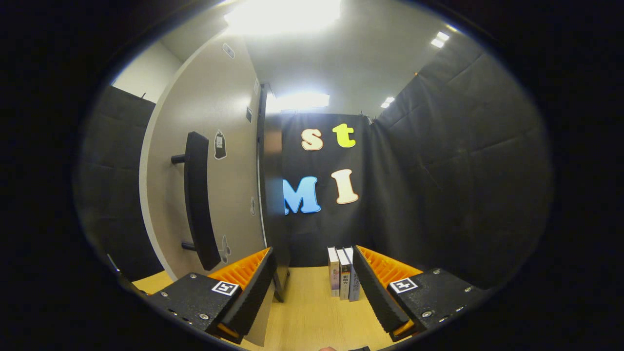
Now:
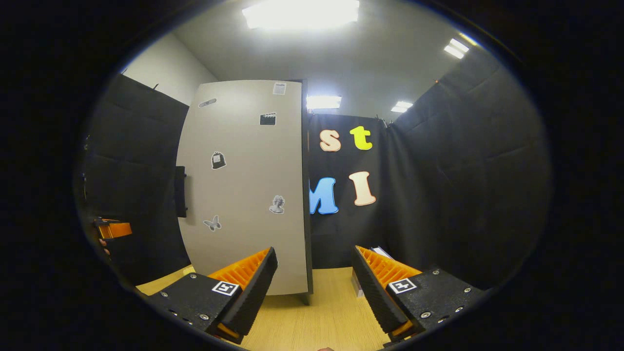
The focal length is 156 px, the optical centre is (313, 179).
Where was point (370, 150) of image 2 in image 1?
[353, 148]
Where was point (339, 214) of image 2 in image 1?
[321, 212]
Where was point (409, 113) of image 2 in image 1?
[391, 108]
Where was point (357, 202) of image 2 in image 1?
[339, 200]
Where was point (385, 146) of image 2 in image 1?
[369, 143]
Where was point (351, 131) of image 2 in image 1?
[333, 129]
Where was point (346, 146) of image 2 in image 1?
[329, 145]
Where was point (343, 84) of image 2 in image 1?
[327, 82]
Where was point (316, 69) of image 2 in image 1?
[302, 68]
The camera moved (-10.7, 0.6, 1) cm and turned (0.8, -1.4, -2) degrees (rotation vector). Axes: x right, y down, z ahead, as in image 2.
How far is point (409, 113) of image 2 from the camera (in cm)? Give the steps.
In image 1: (391, 108)
Lens distortion: too large to triangulate
Estimated depth ≈ 89.3 cm
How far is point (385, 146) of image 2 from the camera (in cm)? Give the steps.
In image 1: (369, 143)
Lens distortion: too large to triangulate
Estimated depth ≈ 122.5 cm
